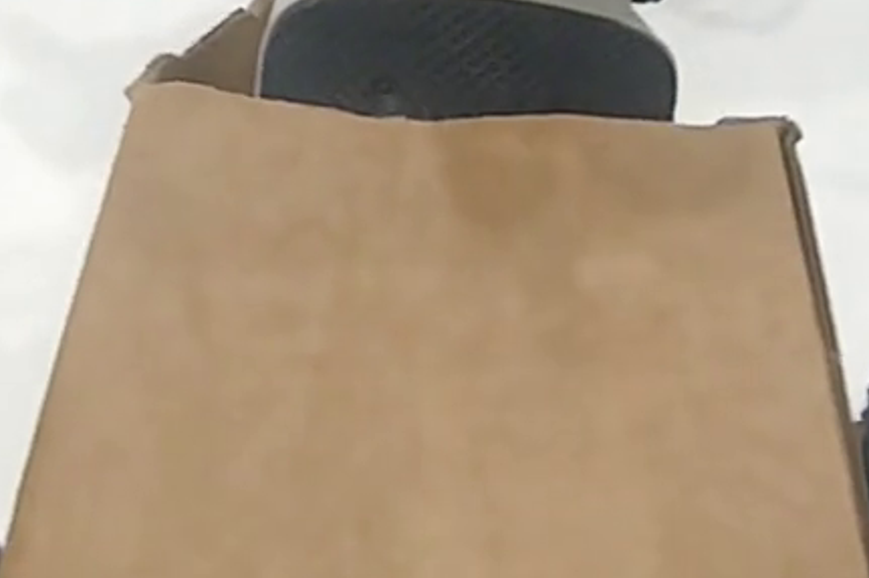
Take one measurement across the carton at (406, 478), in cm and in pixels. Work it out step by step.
True span ≈ 8.0 cm
Opposite edges: (31, 456), (863, 505)
Span in pixels = √((863 - 31)² + (505 - 456)²) = 833 px
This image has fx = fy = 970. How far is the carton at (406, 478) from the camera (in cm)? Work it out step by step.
Depth = focal length × true span / span in pixels = 970 × 8.0 / 833 = 9.3 cm
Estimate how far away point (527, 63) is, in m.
0.131
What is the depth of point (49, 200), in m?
0.213
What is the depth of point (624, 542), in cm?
8.7
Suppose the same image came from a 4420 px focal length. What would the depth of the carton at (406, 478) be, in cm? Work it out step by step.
Depth = focal length × true span / span in pixels = 4420 × 8.0 / 833 = 42.4 cm
